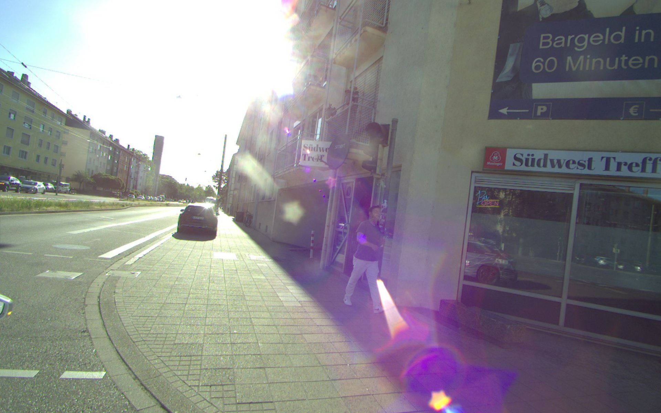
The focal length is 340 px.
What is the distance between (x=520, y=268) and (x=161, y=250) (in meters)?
9.34

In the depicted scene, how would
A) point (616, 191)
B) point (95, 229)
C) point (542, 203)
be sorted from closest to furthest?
point (616, 191) → point (542, 203) → point (95, 229)

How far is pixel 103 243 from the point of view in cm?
963

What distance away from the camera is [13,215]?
42.1 feet

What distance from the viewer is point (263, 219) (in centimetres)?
2152

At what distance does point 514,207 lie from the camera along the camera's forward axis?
28.5ft

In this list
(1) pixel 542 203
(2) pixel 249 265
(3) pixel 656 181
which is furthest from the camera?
(1) pixel 542 203

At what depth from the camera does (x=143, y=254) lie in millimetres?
8802

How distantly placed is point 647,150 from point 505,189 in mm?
2086

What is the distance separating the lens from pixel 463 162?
21.2 feet

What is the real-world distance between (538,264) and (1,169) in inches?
2860

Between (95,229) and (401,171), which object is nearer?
(401,171)

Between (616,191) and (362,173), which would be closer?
(616,191)

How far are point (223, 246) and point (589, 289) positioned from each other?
11.1 metres

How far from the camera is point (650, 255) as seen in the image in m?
5.37

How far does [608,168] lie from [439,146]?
2.71 m

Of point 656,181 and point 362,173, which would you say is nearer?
point 656,181

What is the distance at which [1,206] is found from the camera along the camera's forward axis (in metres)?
13.4

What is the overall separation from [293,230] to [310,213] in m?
1.27

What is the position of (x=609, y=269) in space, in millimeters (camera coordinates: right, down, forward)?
(4549, 842, 5561)

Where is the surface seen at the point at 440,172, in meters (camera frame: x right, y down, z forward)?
(2.12, -0.81, 6.64)

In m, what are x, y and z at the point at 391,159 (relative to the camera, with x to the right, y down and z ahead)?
(1.13, -1.02, 6.39)

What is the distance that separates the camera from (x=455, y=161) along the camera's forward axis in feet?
21.4
